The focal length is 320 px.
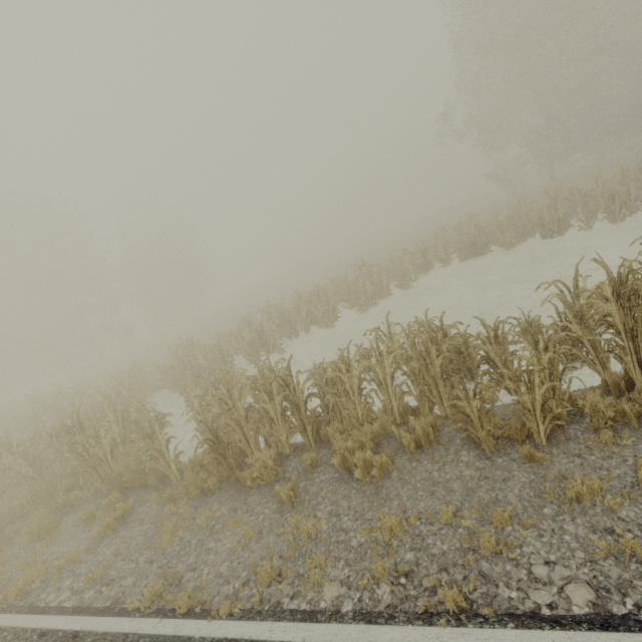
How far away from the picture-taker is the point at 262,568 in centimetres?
396

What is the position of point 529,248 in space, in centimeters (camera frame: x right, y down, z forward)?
(1017, -355, 1569)

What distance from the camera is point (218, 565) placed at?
14.9 feet

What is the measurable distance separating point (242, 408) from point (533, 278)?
1179 centimetres

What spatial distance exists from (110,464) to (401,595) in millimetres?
7533

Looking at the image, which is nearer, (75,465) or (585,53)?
(75,465)

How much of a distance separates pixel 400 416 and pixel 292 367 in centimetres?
727

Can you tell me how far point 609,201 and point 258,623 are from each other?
55.7 ft

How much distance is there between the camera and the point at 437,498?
4164 millimetres

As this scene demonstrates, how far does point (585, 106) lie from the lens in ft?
87.0

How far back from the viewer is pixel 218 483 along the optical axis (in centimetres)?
628

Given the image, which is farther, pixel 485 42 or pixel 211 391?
pixel 485 42

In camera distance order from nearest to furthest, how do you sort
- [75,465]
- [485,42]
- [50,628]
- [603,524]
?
[603,524] < [50,628] < [75,465] < [485,42]

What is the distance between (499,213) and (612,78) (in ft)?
56.8

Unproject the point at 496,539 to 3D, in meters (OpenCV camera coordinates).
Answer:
(1.84, 2.29, 3.37)

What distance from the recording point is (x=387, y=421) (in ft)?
19.1

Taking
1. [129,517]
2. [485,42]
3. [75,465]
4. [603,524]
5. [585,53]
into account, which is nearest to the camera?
[603,524]

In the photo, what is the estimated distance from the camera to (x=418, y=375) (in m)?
6.36

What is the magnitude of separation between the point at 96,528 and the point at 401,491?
5917mm
